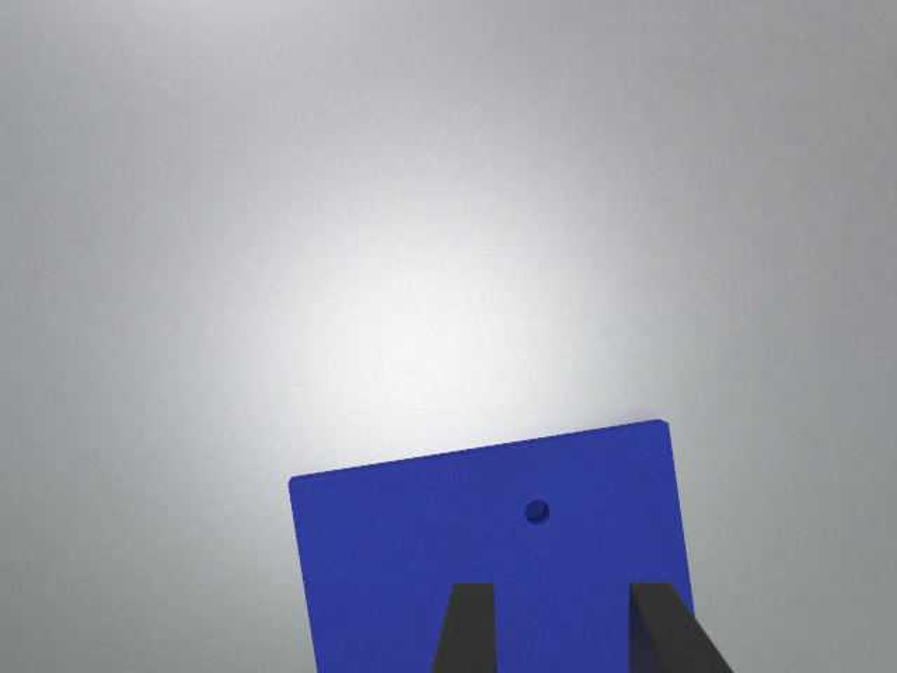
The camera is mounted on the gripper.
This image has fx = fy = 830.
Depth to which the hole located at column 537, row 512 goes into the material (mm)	7 mm
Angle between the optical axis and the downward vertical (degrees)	4 deg
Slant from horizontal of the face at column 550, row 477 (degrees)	0 deg
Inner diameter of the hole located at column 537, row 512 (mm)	6 mm
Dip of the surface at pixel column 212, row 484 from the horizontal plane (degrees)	0 deg
